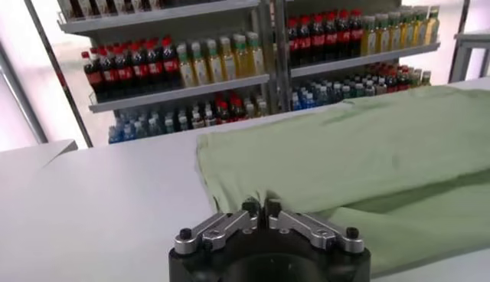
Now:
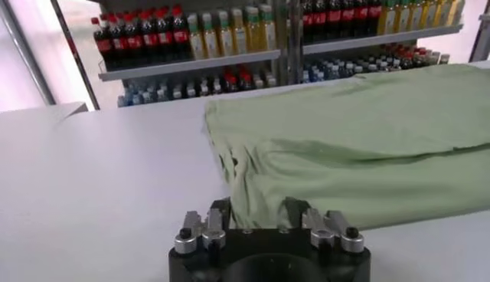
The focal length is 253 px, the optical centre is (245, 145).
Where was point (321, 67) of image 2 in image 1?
[309, 88]
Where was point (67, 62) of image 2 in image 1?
[57, 95]
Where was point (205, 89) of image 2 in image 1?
[197, 115]
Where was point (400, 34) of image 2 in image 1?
[382, 54]
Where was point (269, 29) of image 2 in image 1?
[257, 55]
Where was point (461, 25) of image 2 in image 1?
[438, 44]
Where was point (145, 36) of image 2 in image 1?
[136, 67]
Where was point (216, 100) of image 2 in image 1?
[208, 133]
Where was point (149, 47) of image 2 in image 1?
[139, 78]
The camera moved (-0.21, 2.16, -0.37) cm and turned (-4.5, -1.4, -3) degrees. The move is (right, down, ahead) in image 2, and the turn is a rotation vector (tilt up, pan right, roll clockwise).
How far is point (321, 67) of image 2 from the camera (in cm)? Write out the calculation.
In image 1: (309, 88)
Lens distortion: small
Without the rotation = (309, 88) rotated by (4.5, 1.4, 3) degrees = (321, 70)
Shift in y = 70 - 67 = 3 px, too small to triangulate
Depth by eye ≈ 145.1 cm
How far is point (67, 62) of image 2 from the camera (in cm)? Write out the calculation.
In image 1: (57, 95)
Lens distortion: small
Without the rotation = (57, 95) rotated by (4.5, 1.4, 3) degrees = (66, 65)
Shift in y = 65 - 62 = 3 px, too small to triangulate
Depth by eye ≈ 182.8 cm
